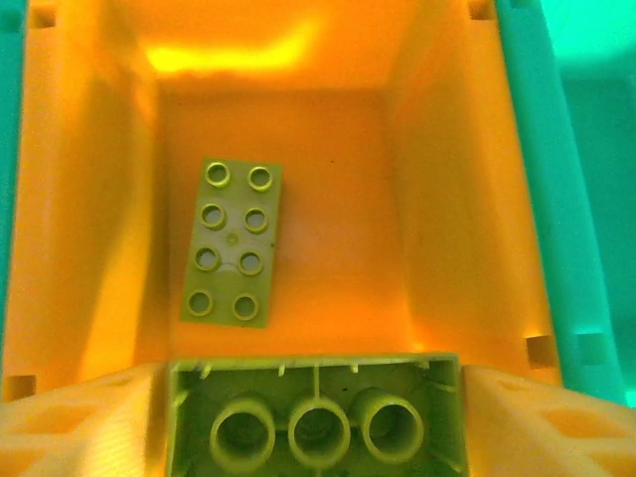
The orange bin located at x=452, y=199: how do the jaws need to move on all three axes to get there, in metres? right by 0.041 metres; up by 0.032 metres; forward by 0.042 metres
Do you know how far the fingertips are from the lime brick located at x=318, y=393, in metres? 0.011 metres
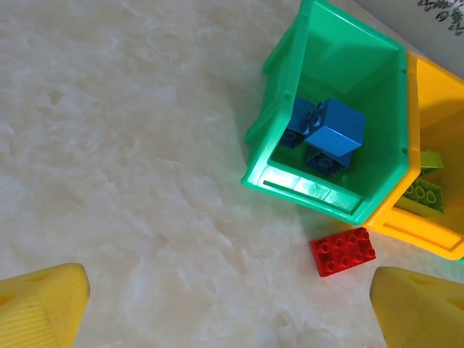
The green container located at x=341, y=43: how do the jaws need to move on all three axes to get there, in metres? right by 0.110 metres; up by 0.067 metres; forward by 0.242 metres
